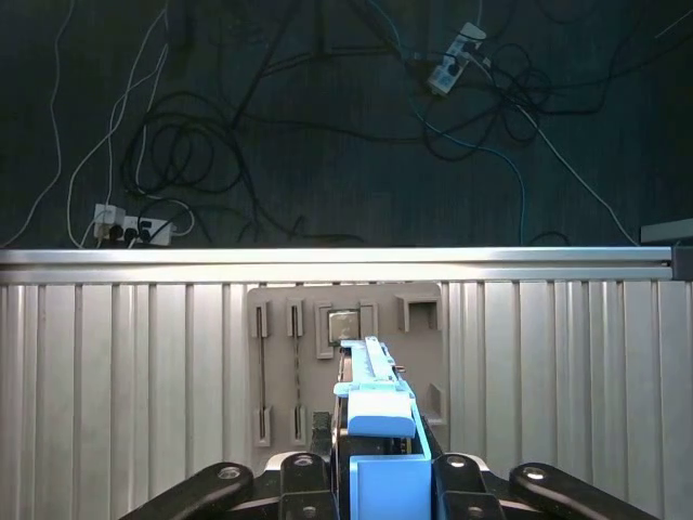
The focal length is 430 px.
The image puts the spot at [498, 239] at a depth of 1.30 m.
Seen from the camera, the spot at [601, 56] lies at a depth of 1.31 m.
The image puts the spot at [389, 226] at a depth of 1.29 m.
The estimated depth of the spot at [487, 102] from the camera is 1.31 m.
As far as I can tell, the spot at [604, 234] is 1.31 m from the camera.
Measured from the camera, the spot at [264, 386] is 0.45 m away.
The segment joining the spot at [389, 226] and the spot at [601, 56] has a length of 0.85 m.
